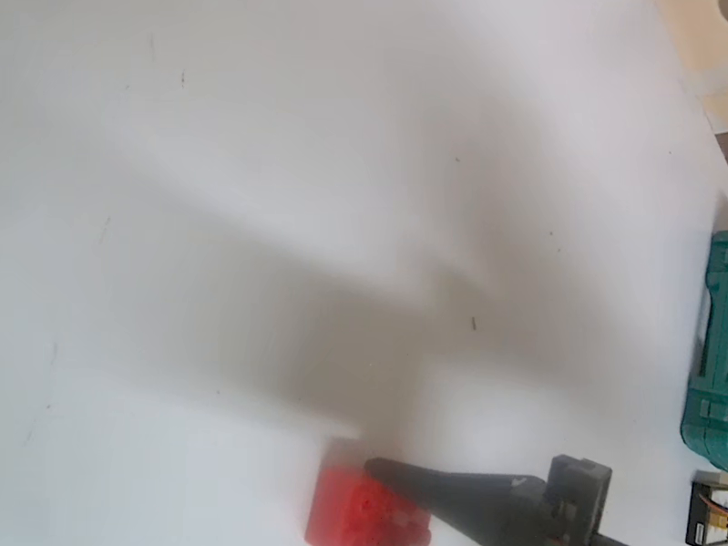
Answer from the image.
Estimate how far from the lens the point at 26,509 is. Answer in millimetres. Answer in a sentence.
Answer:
It's about 190 millimetres away.
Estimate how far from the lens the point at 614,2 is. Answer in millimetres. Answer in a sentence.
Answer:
It's about 469 millimetres away.
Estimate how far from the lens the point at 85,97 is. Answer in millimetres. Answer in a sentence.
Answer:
It's about 194 millimetres away.
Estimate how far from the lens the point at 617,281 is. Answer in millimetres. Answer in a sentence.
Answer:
It's about 503 millimetres away.
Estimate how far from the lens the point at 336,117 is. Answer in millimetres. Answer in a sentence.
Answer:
It's about 268 millimetres away.
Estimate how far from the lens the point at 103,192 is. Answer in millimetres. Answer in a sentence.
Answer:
It's about 199 millimetres away.
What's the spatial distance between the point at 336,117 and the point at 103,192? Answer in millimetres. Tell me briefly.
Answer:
About 107 millimetres, straight-line.
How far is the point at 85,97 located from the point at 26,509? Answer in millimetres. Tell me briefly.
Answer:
Looks like 119 millimetres.
